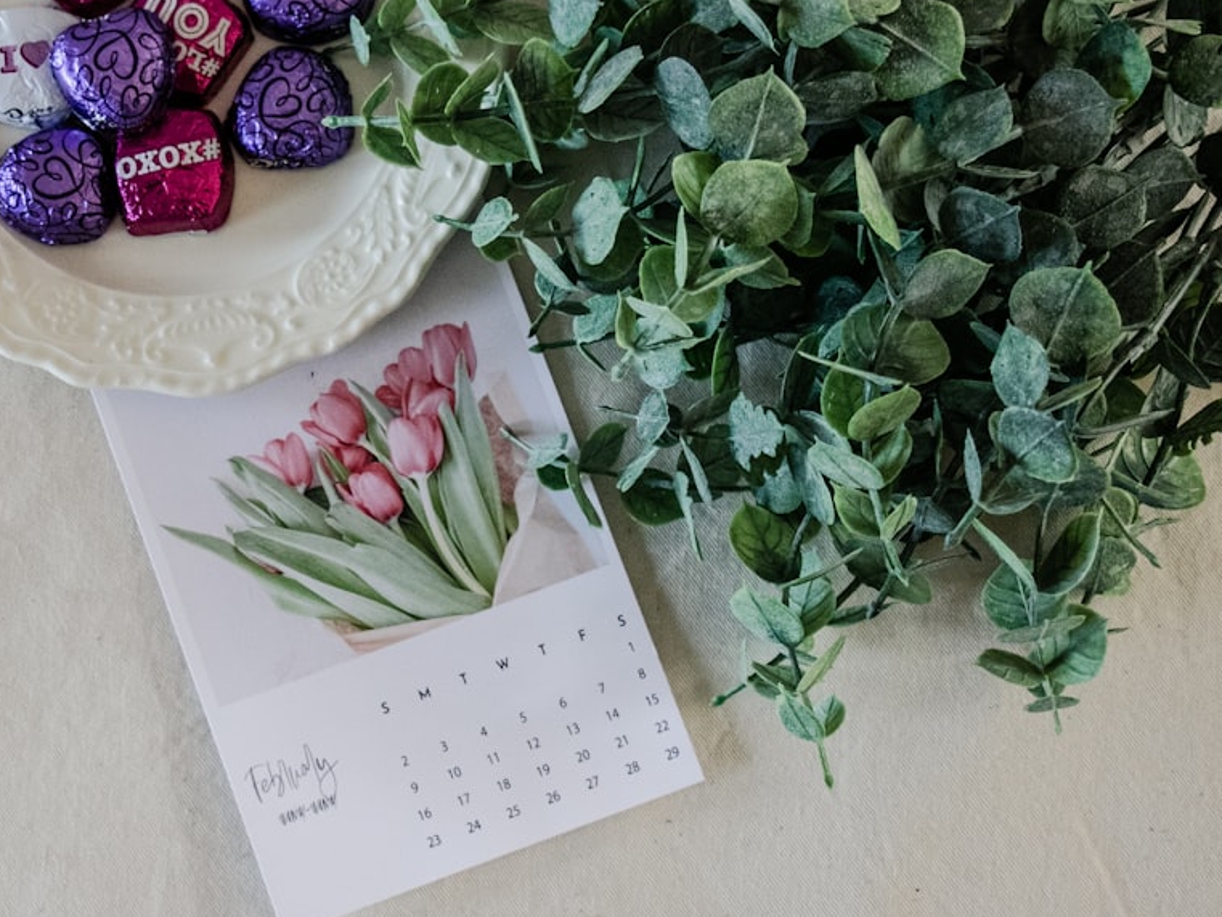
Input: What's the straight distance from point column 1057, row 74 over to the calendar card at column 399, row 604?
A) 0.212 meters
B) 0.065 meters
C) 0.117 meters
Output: A) 0.212 meters
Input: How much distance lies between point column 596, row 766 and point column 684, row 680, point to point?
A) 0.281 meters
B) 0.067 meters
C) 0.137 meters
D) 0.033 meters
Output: D) 0.033 meters
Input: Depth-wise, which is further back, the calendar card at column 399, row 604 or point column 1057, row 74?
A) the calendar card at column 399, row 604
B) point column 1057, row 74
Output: A) the calendar card at column 399, row 604
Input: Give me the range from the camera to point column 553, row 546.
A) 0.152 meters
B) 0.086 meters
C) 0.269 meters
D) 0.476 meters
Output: D) 0.476 meters
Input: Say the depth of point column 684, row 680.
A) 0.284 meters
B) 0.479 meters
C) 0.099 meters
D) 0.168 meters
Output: B) 0.479 meters
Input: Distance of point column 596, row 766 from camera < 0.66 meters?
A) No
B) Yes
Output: B) Yes
